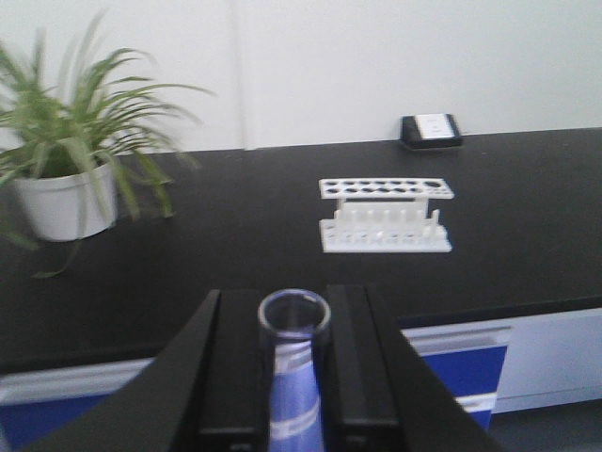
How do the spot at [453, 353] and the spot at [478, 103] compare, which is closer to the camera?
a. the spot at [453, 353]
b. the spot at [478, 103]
a

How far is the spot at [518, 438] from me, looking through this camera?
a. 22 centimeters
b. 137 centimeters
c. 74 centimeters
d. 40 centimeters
b

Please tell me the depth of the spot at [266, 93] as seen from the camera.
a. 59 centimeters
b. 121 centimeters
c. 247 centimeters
b

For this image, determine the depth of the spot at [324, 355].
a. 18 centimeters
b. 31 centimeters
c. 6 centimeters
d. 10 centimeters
d

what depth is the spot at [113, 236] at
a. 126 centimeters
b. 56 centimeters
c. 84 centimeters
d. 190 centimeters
c

